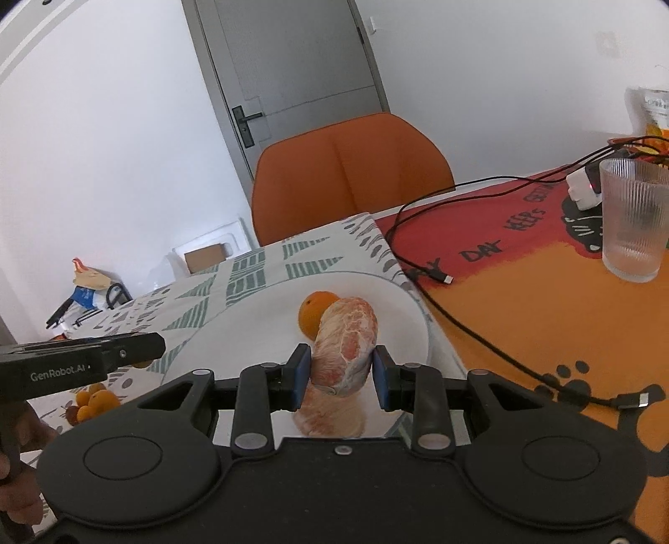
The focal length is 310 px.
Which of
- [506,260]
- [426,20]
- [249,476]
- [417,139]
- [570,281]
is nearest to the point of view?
[249,476]

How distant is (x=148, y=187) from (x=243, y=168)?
58.5 cm

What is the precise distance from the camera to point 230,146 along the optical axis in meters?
1.466

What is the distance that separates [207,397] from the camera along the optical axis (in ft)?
0.254

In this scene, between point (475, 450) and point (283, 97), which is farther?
point (283, 97)

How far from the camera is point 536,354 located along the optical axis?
7.36 inches

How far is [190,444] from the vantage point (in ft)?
0.167

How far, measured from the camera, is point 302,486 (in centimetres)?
4.5

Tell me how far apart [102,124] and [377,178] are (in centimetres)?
168.8

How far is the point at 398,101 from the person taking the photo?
136.8 centimetres

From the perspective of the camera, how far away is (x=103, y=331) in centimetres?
43.0

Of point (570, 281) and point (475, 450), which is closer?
point (475, 450)

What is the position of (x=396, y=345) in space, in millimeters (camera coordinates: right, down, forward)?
(34, 44, 196)

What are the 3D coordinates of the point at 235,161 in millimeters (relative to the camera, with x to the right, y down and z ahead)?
(-579, -613, 1507)

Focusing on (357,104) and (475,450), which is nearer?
(475,450)

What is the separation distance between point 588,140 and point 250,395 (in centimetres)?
72.3

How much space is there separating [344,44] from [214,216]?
1.195 m

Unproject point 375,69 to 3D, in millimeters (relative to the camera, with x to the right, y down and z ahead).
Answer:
(166, -1114, 1404)

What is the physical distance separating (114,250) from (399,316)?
2.009m

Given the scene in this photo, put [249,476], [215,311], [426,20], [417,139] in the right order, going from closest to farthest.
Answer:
[249,476] < [215,311] < [417,139] < [426,20]

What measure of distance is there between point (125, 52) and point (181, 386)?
2.023m

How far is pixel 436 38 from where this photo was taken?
2.618ft

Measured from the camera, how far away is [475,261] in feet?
1.018
